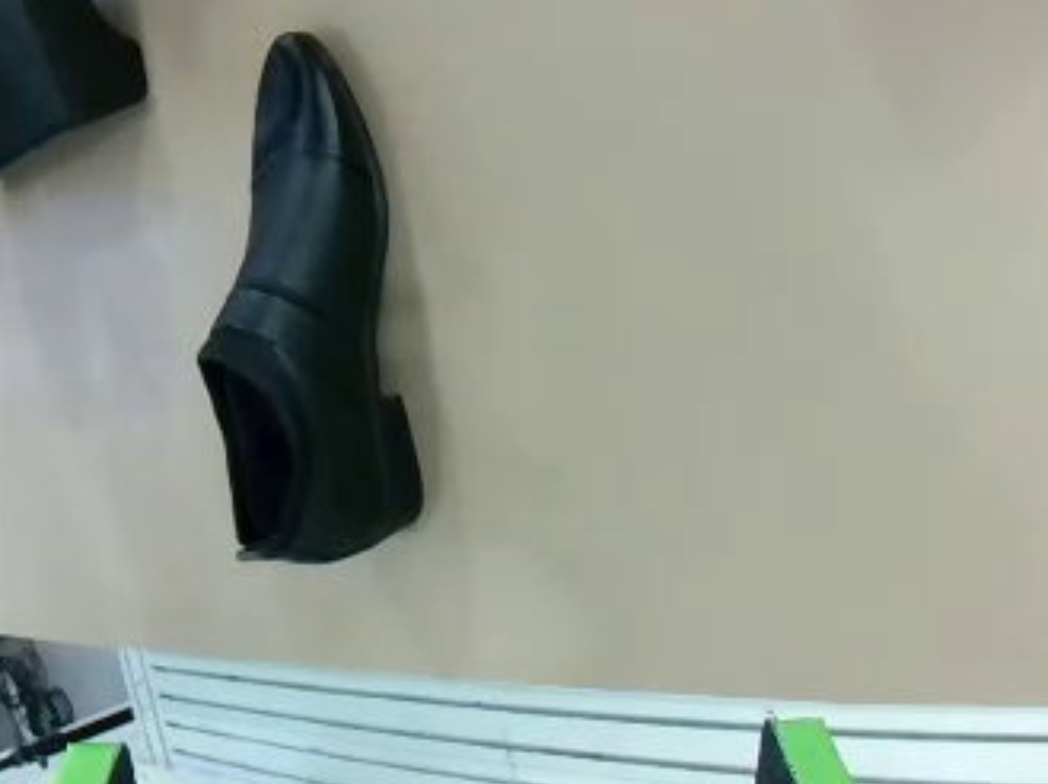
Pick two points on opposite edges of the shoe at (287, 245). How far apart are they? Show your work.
True size ~ 26.2 cm
Edges: (265, 61), (326, 558)
Size in pixels = sqrt((326 - 265)**2 + (558 - 61)**2) = 501 px
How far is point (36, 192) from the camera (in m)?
0.82
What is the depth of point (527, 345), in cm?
54.8
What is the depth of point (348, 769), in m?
0.95
